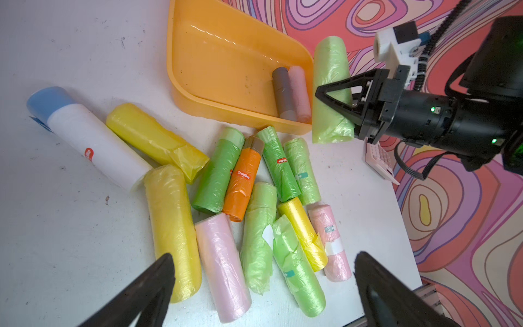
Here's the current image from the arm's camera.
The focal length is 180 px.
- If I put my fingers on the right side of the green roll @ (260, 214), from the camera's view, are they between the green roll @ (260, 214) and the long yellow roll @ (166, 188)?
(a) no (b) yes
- (a) no
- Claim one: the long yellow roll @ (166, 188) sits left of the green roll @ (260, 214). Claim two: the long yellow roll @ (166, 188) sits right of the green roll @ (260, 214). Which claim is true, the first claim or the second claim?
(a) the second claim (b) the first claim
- (b) the first claim
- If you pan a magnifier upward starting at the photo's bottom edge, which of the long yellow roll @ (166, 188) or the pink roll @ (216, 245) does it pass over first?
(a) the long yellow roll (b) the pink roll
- (b) the pink roll
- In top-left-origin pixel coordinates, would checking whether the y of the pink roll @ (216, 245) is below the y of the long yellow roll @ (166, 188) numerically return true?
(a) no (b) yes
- (a) no
